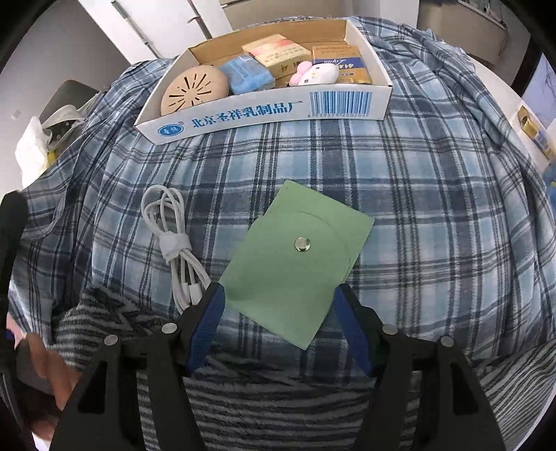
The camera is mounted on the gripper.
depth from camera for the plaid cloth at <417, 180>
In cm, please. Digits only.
13.4
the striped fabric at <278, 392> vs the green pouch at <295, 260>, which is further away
green pouch
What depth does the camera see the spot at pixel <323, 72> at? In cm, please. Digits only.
13.4
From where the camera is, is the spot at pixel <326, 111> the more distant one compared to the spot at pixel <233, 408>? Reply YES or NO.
YES
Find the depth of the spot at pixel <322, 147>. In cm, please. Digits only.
15.8
